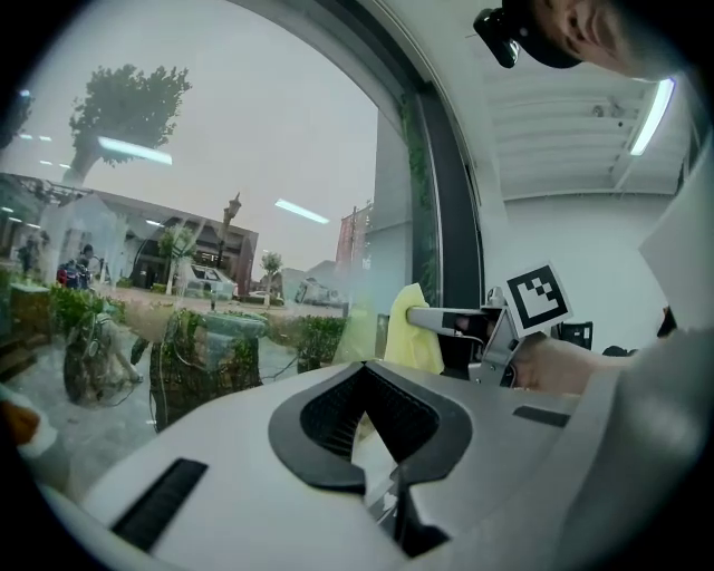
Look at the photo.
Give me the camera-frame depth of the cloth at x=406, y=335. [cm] 22.3 centimetres
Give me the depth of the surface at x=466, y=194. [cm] 51.2 centimetres
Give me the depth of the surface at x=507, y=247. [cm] 112.0 centimetres
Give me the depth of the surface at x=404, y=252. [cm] 62.8 centimetres
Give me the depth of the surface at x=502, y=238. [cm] 114.2 centimetres
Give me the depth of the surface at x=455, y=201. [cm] 53.3 centimetres
